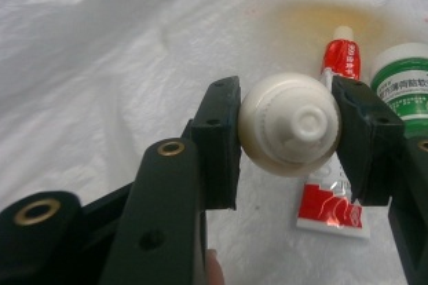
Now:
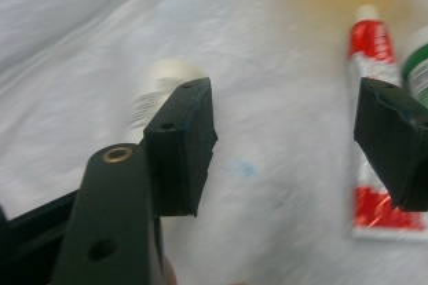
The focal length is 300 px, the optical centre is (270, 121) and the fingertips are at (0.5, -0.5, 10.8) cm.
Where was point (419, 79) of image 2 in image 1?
[383, 93]
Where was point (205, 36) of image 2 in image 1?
[195, 52]
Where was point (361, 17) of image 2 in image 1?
[336, 37]
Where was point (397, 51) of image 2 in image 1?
[364, 69]
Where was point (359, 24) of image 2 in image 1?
[334, 42]
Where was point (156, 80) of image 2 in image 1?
[147, 91]
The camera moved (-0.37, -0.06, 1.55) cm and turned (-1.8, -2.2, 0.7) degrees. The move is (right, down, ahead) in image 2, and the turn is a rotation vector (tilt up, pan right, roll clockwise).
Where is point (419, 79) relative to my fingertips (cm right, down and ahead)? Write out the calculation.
Match in image 1: (383, 93)
Lens distortion: small
Without the rotation = (383, 93) rotated by (1.8, 2.2, -0.7) degrees = (396, 81)
Parallax in x = 396 - 419 = -23 px
Pixels from centre = 396 - 270 = 126 px
Depth = (focal length * move right - pixels from centre * move ahead) / parallax = (300 * (-0.37) - 126 * 1.55) / (-23) = (-111 - 195.3) / (-23) = -306.3 / (-23) = 13.3 cm
Right of the camera = (x - centre x) * depth / focal length = (419 - 270) * 13.3 / 300 = 6.6 cm
Down from the camera = (y - centre y) * depth / focal length = (79 - 121) * 13.3 / 300 = -1.9 cm
From the fingertips = (right, down, depth) - fingertips = (6.6, -1.9, 13.3) - (0.5, -0.5, 10.8) = (6.1, -1.4, 2.5) cm
Is that point where the fingertips would close? no
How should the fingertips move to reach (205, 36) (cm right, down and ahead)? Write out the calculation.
Match in image 1: (195, 52)
Lens distortion: small
Without the rotation = (195, 52) rotated by (1.8, 2.2, -0.7) degrees = (206, 44)
Parallax in y = 44 - 36 = 8 px, too small to triangulate
Depth ~ 18.5 cm
Right of the camera = (x - centre x) * depth / focal length = (205 - 270) * 18.5 / 300 = -4.0 cm
Down from the camera = (y - centre y) * depth / focal length = (36 - 121) * 18.5 / 300 = -5.2 cm
From the fingertips = (right, down, depth) - fingertips = (-4.0, -5.2, 18.5) - (0.5, -0.5, 10.8) = (-4.5, -4.7, 7.7) cm
Is that point where the fingertips would close? no
